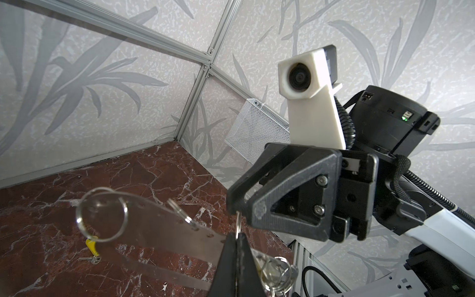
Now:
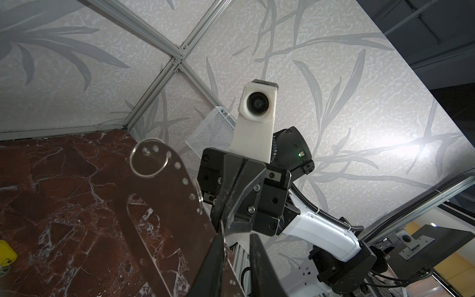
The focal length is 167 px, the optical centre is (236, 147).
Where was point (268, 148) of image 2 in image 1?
moved
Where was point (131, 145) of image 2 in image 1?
[182, 153]
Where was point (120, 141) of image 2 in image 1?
[172, 151]
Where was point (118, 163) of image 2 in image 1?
[172, 170]
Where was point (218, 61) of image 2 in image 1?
[244, 53]
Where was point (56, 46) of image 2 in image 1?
[111, 81]
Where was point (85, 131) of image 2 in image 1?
[145, 146]
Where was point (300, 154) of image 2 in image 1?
moved
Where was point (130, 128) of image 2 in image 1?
[180, 138]
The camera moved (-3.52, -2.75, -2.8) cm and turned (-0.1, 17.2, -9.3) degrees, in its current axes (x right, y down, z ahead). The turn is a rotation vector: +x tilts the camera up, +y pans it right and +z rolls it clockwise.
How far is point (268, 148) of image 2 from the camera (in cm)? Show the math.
Same point in image 1: it moved, so can't triangulate
Estimated depth: about 17.9 cm
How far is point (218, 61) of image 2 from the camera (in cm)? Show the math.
Same point in image 1: (244, 53)
Lens distortion: small, but non-square pixels can throw off triangulation
Estimated depth: about 67.5 cm
